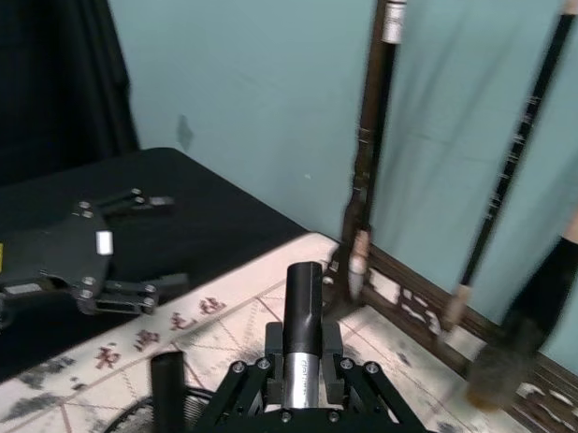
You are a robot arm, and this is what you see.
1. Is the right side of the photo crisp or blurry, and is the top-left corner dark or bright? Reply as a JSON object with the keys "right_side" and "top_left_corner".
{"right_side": "blurry", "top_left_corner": "dark"}
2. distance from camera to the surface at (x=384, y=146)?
Depth: 38.2 cm.
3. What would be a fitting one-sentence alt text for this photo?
A robot gripper holds a black and silver cylinder in front of hanging brushes and a pale blue-green wall.
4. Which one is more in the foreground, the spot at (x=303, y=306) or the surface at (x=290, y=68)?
the spot at (x=303, y=306)
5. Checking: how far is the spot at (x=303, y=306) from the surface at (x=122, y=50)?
It's about 81.5 cm.
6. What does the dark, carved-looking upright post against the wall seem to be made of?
It seems to be made of dark wood.
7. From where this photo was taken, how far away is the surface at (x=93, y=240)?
That's 27.3 cm.
